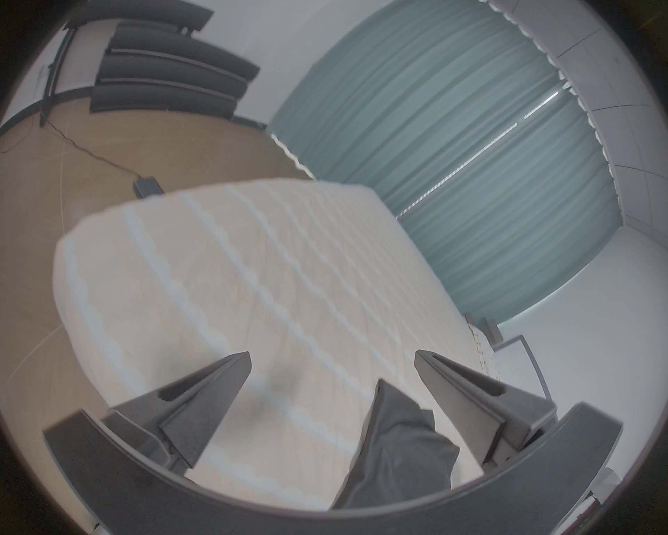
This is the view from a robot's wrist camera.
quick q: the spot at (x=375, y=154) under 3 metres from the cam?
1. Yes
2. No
1

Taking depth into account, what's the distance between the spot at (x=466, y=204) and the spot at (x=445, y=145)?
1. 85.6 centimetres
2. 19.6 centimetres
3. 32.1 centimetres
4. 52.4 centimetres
4

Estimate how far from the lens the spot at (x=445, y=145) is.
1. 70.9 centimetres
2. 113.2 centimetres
2

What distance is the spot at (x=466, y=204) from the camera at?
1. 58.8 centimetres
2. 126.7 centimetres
2

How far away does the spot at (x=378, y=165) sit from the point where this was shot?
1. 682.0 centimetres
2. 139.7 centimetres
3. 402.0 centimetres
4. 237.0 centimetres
2

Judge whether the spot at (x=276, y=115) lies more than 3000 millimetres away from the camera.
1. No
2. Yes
1

